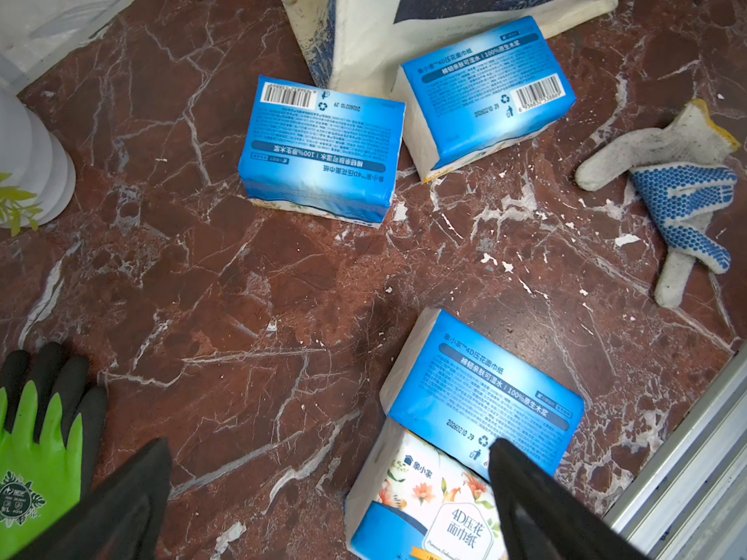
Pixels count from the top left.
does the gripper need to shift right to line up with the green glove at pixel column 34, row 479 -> no
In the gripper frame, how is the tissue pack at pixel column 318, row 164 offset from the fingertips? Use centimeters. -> The hand-frame displacement from the fingertips to the tissue pack at pixel column 318, row 164 is 1.2 cm to the left, 4.9 cm up and 21.0 cm forward.
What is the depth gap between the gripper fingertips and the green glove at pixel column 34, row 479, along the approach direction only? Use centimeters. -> Around 10.9 cm to go.
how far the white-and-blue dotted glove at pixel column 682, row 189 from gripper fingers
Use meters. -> 0.438 m.
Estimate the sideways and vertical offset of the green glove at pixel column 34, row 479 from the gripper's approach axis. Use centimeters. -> You'd move 26.2 cm to the left and 18.4 cm down.
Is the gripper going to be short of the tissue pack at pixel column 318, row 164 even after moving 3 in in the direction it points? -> yes
